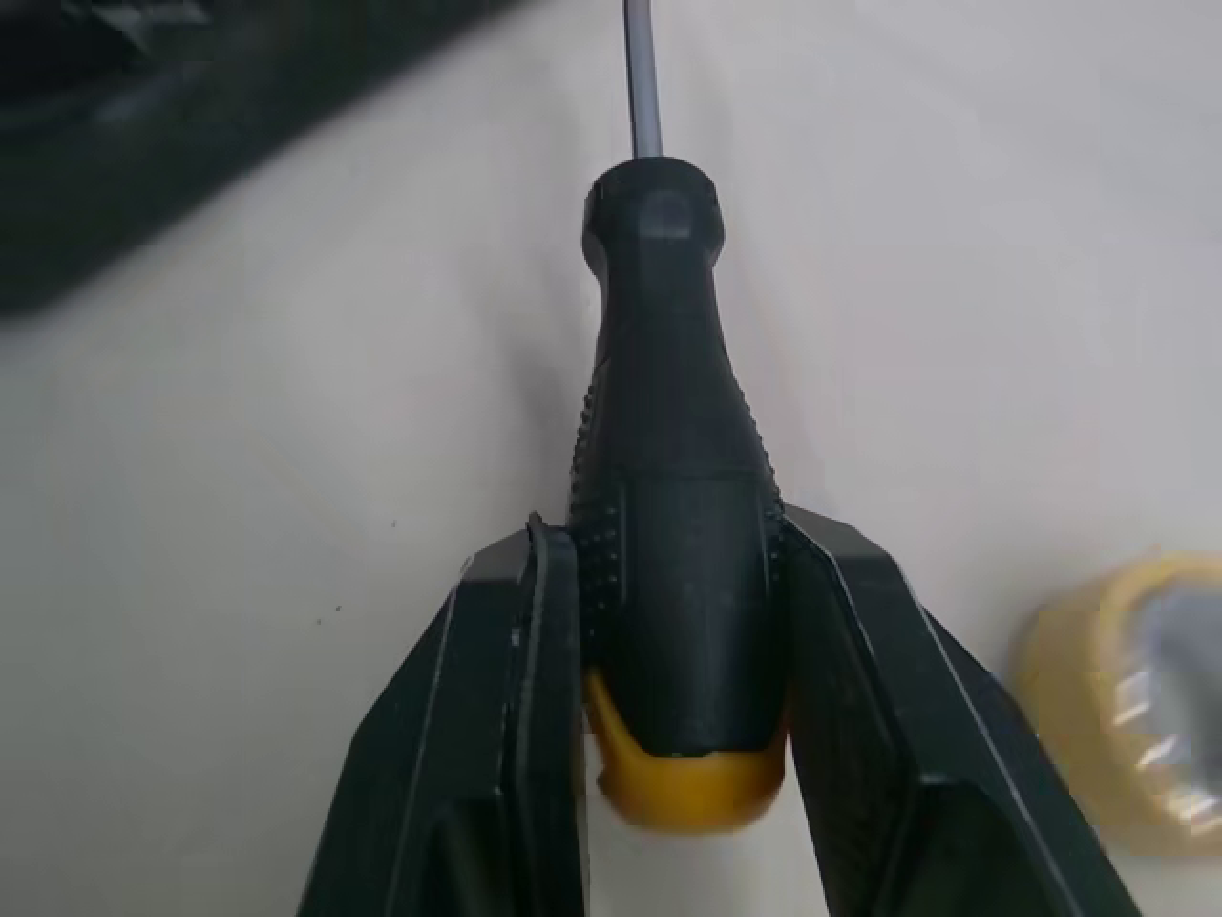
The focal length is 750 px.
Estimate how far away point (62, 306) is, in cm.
11.9
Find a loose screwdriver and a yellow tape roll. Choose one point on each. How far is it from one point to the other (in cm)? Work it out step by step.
Loose screwdriver: pixel (671, 381), depth ~ 8.7 cm
Yellow tape roll: pixel (1129, 709), depth ~ 10.9 cm
Difference in the image plane ~ 8.4 cm
Depth difference = 10.9 - 8.7 = 2.2 cm
Straight-line distance = sqrt(difference in the image plane**2 + depth difference**2) = sqrt(8.4**2 + 2.2**2) = 8.7 cm
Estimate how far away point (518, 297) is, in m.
0.137
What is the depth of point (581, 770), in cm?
6.4
